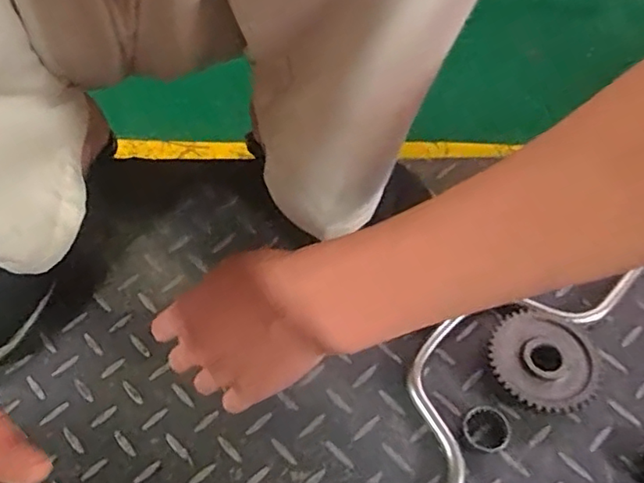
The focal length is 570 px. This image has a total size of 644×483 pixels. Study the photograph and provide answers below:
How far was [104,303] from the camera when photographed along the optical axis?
1.503 ft

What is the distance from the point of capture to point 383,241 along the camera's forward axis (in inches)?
10.64

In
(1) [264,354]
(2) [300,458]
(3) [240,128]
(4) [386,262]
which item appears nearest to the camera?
(4) [386,262]

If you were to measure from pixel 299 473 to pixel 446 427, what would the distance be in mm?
109

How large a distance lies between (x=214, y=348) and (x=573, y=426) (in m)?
0.272

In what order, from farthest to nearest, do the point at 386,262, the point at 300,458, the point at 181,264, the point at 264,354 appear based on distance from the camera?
the point at 181,264 → the point at 300,458 → the point at 264,354 → the point at 386,262

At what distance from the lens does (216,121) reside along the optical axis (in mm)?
1153

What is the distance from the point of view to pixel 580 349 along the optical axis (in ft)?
1.412

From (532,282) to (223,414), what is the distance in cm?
26.2

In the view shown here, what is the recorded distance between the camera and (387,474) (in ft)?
1.338

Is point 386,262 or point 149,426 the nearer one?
point 386,262

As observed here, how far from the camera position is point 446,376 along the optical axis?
1.449ft

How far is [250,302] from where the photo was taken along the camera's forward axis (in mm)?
291

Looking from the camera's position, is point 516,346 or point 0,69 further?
point 516,346

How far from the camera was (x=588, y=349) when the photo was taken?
0.431m

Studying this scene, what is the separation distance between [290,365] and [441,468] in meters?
0.179

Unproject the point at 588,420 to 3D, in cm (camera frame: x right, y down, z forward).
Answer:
(18.5, 12.7, 43.3)

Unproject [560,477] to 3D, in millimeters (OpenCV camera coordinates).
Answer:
(160, 162, 414)

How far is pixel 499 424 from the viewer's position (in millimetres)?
413

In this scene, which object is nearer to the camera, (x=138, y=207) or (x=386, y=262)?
(x=386, y=262)

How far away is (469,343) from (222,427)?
199 millimetres

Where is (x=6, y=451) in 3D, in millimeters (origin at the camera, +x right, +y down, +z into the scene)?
(-106, 71, 178)

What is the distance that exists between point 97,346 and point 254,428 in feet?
0.471
